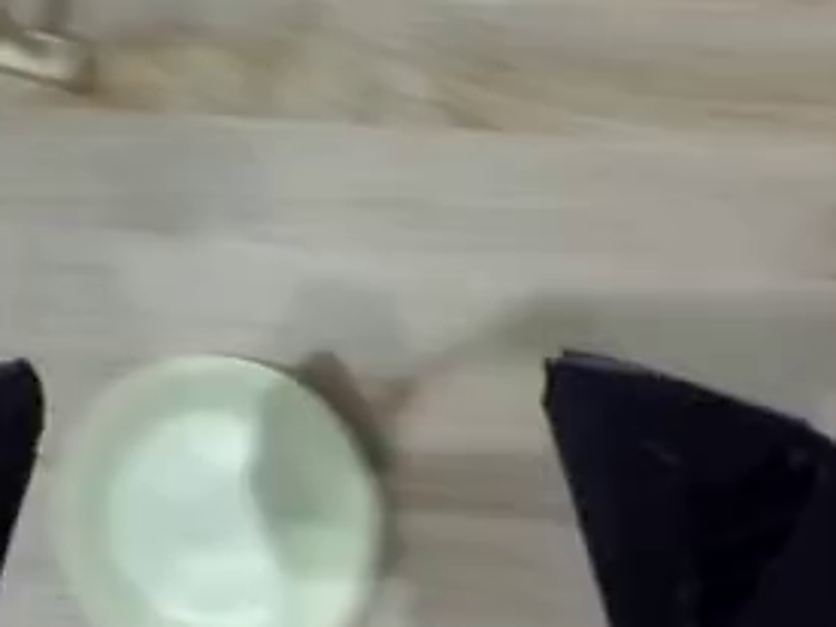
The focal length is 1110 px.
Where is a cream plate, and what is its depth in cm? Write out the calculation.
Position in the image: (210, 519)
Endpoints: (49, 519), (386, 519)
Size in the image = 386 - 49 = 337 px
Real size ~ 12.3 cm
Distance from the camera = focal length * real size / size in the image = 1110 * 12.3 / 337 = 40.5 cm
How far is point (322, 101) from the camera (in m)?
0.408
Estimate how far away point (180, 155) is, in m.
0.414
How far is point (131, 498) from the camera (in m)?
0.401
